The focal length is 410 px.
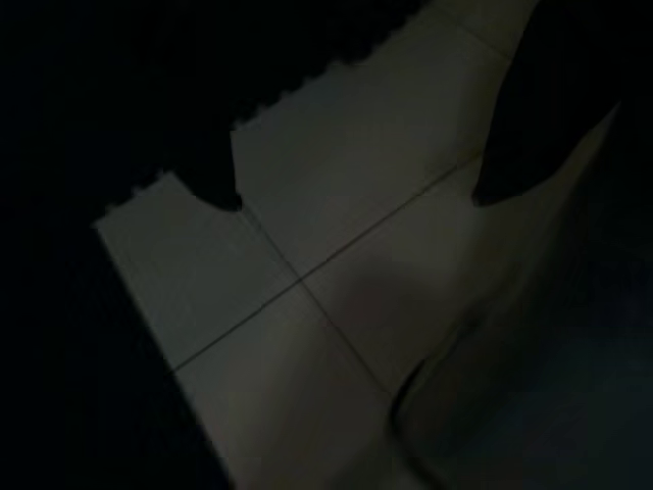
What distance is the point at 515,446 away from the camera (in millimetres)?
194

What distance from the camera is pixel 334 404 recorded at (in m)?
0.505

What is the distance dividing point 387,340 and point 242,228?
27.9cm

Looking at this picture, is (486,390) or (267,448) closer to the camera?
(486,390)

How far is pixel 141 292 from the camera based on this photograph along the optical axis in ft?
1.961

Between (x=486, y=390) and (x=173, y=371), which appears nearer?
(x=486, y=390)

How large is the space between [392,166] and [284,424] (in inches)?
16.40

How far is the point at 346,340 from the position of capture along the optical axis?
538mm

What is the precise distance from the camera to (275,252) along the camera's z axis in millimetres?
605

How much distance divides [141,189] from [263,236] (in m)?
0.236

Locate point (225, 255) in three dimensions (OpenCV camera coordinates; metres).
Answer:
(-0.150, 0.009, 0.610)

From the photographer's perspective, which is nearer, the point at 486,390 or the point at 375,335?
the point at 486,390

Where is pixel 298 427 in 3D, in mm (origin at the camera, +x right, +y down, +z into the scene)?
(-33, 221, 498)

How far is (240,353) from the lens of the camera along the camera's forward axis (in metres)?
0.542

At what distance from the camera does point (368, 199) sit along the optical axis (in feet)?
2.065

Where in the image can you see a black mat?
(121,103)

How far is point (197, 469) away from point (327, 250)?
329 mm

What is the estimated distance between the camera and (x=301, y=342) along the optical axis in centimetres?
54.2
